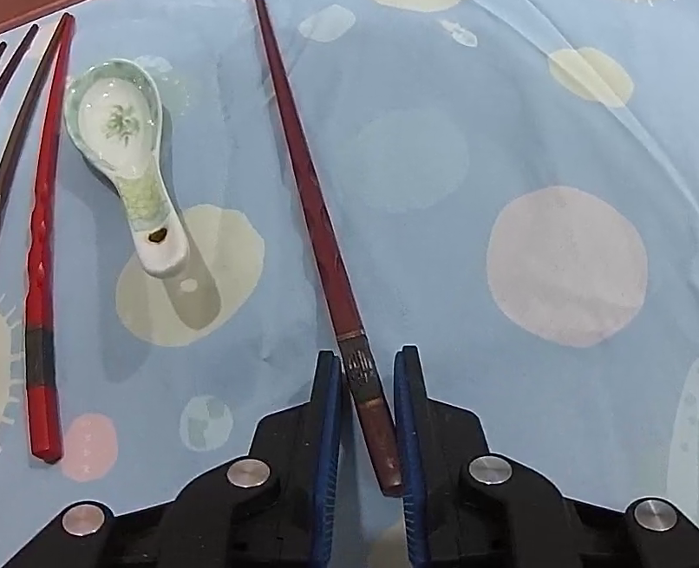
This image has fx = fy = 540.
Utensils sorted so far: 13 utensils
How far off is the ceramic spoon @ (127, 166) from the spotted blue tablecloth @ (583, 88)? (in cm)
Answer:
15.9 centimetres.
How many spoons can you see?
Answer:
Just one
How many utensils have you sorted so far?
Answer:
I have sorted 13 utensils so far.
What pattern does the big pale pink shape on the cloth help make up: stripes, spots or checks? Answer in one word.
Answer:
Spots
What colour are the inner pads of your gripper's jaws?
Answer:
Dark blue
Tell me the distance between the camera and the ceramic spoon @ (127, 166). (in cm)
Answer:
16.5 centimetres.
